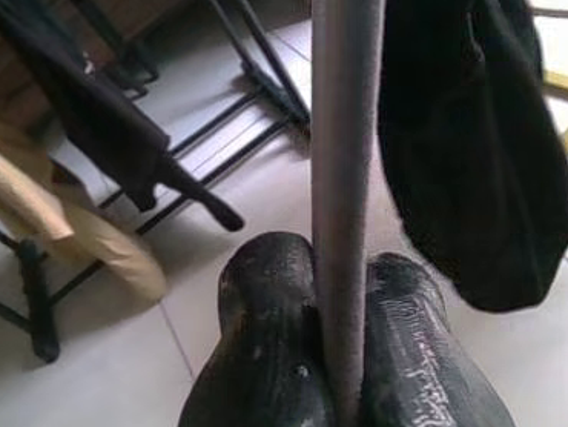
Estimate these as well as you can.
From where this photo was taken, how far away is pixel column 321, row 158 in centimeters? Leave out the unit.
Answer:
6.3
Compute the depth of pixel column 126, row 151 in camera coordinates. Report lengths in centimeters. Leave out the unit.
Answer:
97.1
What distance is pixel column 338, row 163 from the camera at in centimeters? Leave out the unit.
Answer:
6.1
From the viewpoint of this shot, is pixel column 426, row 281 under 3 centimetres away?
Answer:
no
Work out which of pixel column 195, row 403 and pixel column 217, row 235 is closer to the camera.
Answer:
pixel column 195, row 403
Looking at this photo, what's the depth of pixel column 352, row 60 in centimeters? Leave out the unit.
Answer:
6.0
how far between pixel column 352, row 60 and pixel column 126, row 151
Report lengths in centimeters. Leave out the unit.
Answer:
95.0
